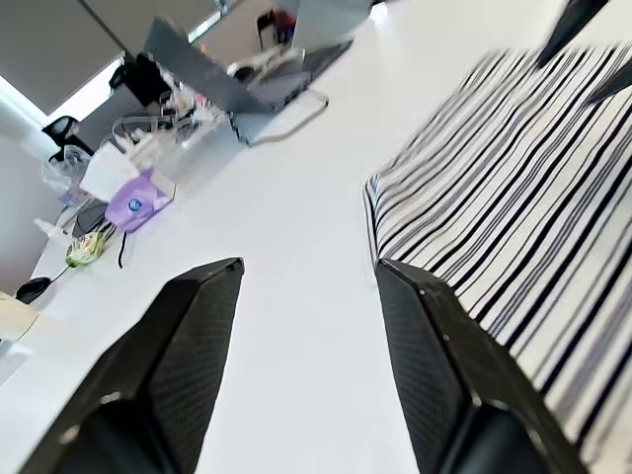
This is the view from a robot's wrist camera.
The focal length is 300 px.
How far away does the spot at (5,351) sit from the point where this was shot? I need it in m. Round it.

0.60 m

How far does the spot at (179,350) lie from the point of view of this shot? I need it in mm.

61 mm

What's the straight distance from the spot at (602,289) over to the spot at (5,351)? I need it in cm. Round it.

92 cm

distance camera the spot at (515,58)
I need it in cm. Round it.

32 cm

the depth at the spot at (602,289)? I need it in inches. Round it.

6 in

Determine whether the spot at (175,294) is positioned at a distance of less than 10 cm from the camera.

yes

